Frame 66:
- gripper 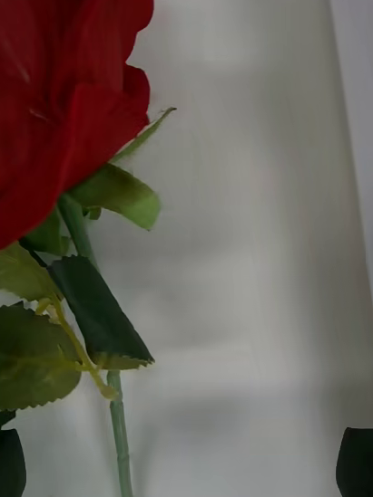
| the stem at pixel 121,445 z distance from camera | 16 centimeters |
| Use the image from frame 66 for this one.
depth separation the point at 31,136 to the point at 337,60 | 6 centimeters |
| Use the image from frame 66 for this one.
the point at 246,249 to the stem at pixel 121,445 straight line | 11 centimeters |
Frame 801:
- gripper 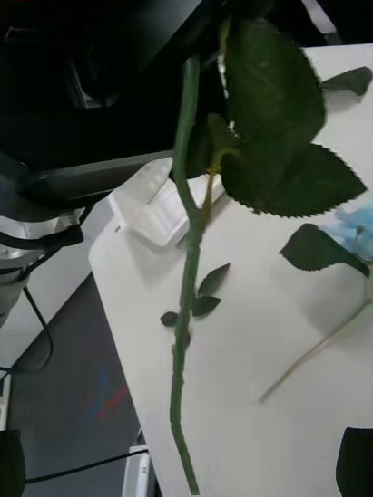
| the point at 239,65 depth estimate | 13 centimeters |
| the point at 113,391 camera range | 190 centimeters |
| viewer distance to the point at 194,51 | 13 centimeters |
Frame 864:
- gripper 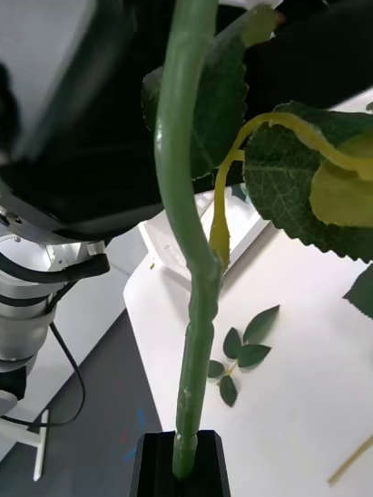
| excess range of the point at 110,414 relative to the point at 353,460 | 186 centimeters |
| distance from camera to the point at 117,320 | 284 centimeters |
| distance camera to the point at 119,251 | 219 centimeters |
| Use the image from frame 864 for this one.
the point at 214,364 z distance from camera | 55 centimeters |
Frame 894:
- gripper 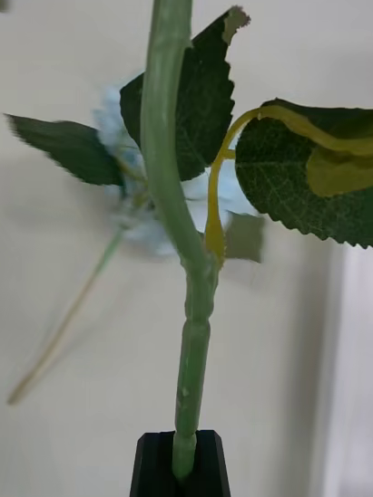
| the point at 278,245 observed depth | 32 centimeters |
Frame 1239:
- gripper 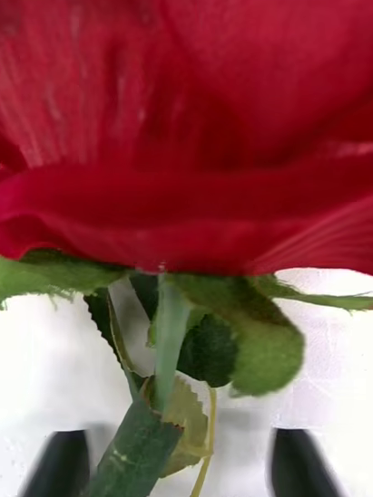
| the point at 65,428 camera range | 11 centimeters |
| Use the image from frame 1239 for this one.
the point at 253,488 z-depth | 11 centimeters |
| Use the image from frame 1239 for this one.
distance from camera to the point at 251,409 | 11 centimeters |
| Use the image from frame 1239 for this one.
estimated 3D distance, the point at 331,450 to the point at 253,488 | 3 centimeters |
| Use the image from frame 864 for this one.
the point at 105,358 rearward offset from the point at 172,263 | 198 centimeters |
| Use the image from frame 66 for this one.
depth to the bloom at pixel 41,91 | 7 centimeters |
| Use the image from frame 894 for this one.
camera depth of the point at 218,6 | 34 centimeters |
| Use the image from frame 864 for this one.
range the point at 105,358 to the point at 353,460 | 254 centimeters |
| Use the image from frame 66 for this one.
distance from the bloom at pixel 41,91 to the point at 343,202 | 11 centimeters |
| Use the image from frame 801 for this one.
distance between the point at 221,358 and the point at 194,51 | 44 centimeters |
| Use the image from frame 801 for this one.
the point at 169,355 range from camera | 58 centimeters |
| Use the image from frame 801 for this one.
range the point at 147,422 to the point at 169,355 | 11 centimeters |
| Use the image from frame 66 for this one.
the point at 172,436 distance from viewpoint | 16 centimeters |
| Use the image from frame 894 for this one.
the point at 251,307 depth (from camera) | 32 centimeters |
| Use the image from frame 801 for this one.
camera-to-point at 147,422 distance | 54 centimeters |
